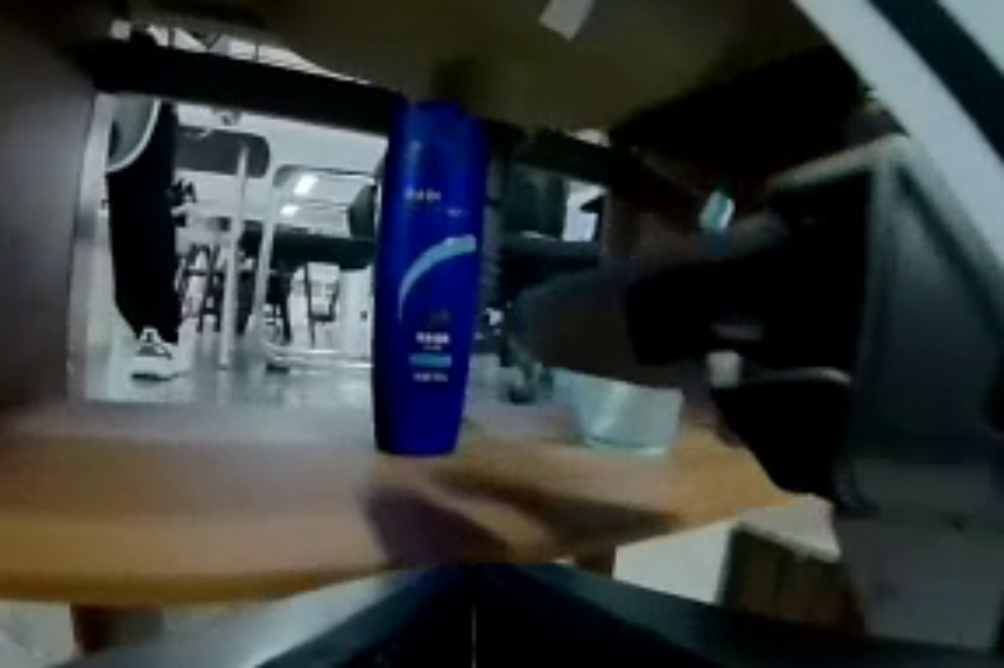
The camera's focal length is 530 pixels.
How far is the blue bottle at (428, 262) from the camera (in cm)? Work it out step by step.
Real size ≈ 18.5 cm
Edges: (419, 454), (436, 101)
Size in pixels = √((436 − 419)² + (454 − 101)²) = 353 px
Depth = focal length × real size / size in pixels = 530 × 18.5 / 353 = 27.8 cm
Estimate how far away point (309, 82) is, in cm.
45.1
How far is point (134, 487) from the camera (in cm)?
19.0
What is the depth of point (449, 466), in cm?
27.6
